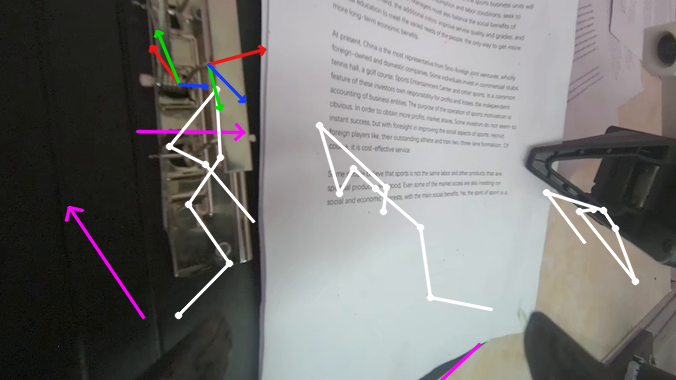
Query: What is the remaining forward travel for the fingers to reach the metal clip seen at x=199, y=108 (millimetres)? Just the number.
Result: 47
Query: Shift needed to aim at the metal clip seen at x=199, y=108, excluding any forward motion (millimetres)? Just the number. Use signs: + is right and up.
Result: (-62, 52)
